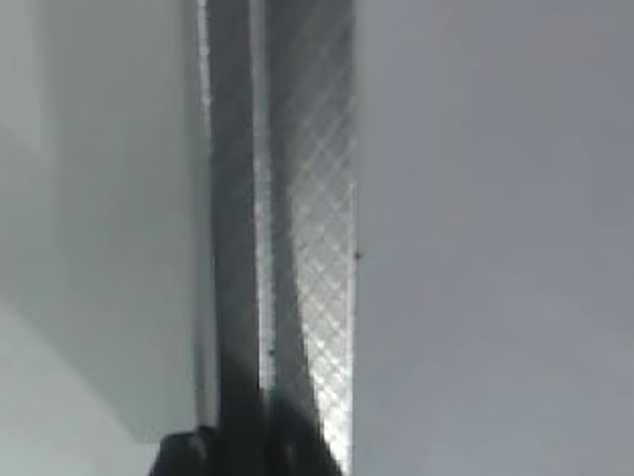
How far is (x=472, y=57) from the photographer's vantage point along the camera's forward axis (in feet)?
0.393

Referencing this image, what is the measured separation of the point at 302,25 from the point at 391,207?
2.6 centimetres

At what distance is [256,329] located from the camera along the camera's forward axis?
12.3 cm

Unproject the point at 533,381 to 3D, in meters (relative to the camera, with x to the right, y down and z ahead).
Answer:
(0.030, 0.020, 0.142)

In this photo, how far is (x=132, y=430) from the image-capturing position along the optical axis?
12.8 centimetres

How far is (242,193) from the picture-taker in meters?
0.117

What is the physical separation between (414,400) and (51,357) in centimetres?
5.0

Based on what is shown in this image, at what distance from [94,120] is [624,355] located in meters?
0.080

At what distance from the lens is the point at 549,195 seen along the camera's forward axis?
0.130 meters

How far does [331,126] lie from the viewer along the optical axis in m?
0.117

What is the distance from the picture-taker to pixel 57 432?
12.3cm

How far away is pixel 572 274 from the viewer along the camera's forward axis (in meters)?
0.136

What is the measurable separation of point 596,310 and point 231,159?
0.056 meters

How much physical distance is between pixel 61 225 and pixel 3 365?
19 mm

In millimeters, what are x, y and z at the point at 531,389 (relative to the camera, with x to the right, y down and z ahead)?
(30, 21, 142)

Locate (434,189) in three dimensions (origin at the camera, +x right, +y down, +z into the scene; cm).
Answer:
(1.4, -0.6, 12.5)

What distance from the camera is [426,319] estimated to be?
0.436 ft

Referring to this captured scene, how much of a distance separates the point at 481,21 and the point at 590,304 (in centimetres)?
4.4
